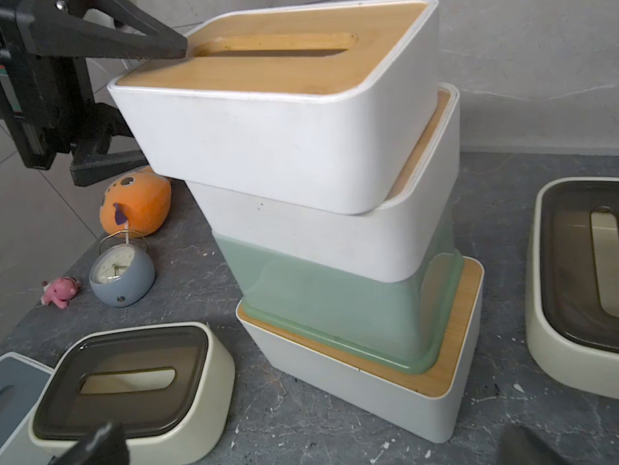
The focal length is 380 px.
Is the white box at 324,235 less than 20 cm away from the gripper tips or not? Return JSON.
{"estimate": true}
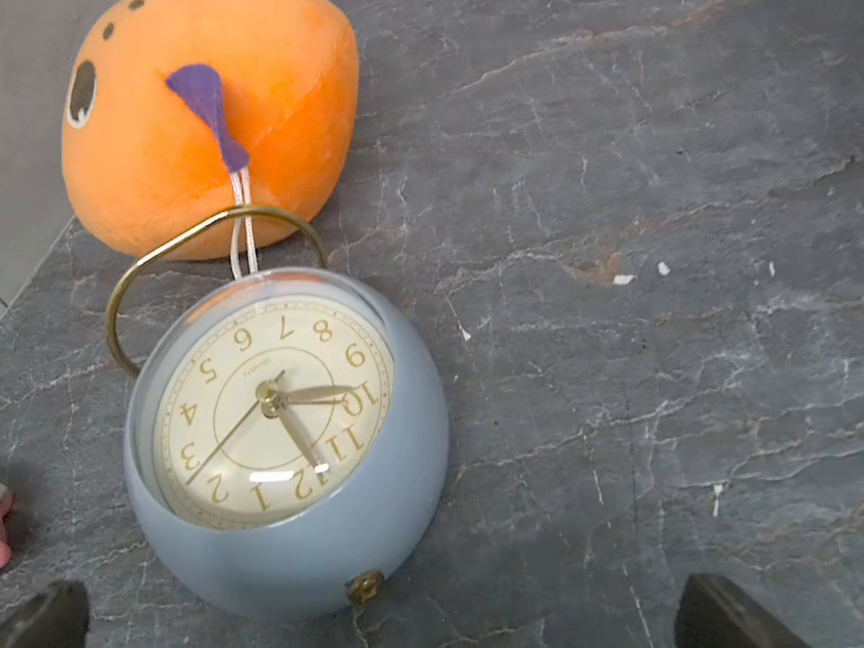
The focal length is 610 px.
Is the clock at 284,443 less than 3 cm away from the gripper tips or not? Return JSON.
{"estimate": false}
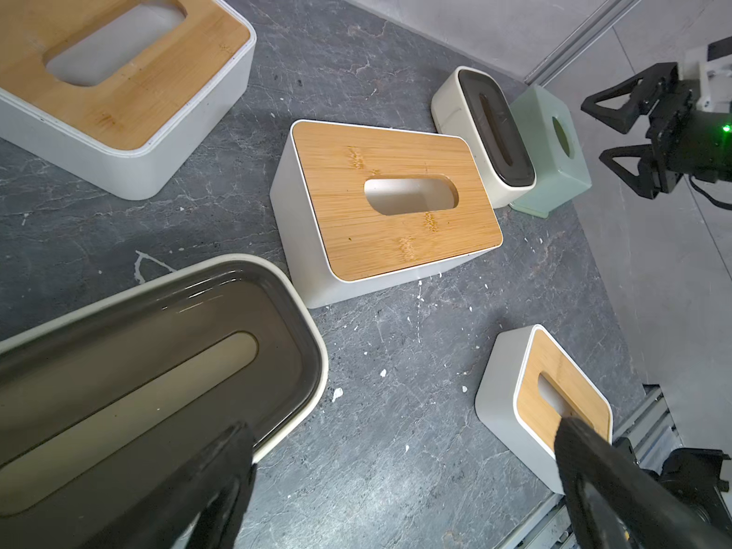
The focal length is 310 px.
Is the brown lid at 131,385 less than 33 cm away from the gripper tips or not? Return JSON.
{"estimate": true}
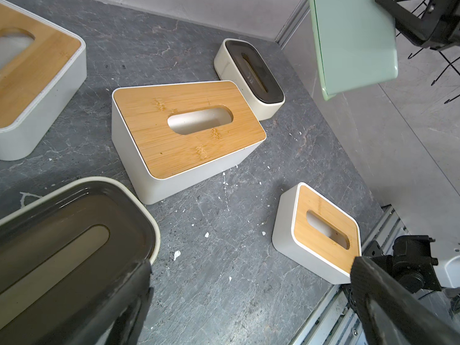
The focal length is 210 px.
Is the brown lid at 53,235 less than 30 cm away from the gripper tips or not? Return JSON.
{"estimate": true}
